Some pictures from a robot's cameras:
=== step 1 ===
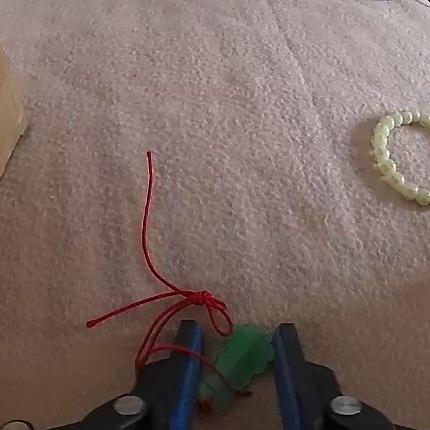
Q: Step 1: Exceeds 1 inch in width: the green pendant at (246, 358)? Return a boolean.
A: false
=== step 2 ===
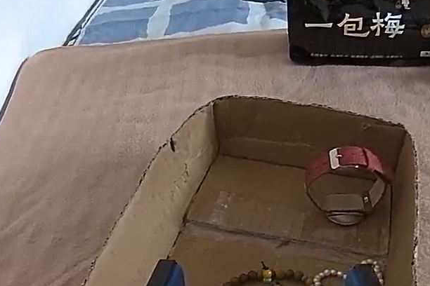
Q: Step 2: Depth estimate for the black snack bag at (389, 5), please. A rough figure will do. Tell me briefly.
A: Roughly 17 inches from the viewpoint.
